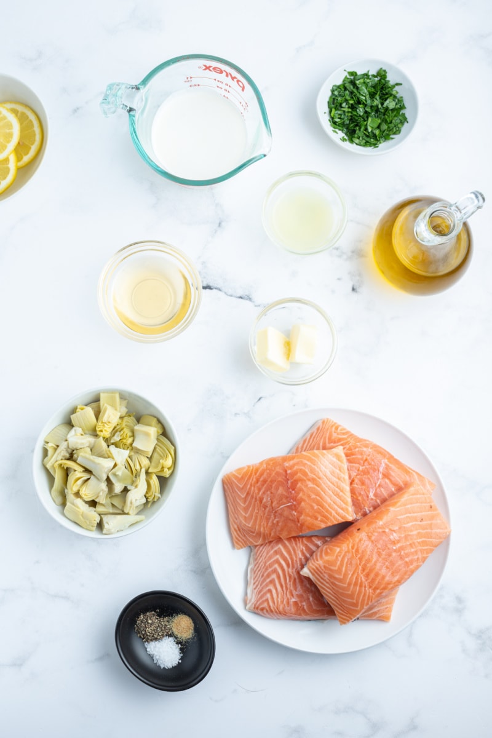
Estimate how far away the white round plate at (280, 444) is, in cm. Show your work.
Edges: (326, 408), (326, 654)
True size ≈ 22.0 cm
Apparent size = 654 − 408 = 246 px
Focal length ≈ 980 px
Distance = focal length × true size / apparent size = 980 × 22.0 / 246 = 87.6 cm
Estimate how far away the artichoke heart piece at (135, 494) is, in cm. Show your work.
Edges: (142, 468), (135, 514)
True size ≈ 4.0 cm
Apparent size = √((142 − 135)² + (514 − 468)²) = 47 px
Distance = focal length × true size / apparent size = 980 × 4.0 / 47 = 83.4 cm
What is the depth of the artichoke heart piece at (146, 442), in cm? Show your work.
Edges: (149, 426), (143, 455)
True size ≈ 2.6 cm
Apparent size = √((149 − 143)² + (455 − 426)²) = 30 px
Distance = focal length × true size / apparent size = 980 × 2.6 / 30 = 84.9 cm
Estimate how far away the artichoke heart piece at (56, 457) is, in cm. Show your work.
Edges: (67, 442), (47, 468)
True size ≈ 2.9 cm
Apparent size = √((67 − 47)² + (468 − 442)²) = 33 px
Distance = focal length × true size / apparent size = 980 × 2.9 / 33 = 86.1 cm
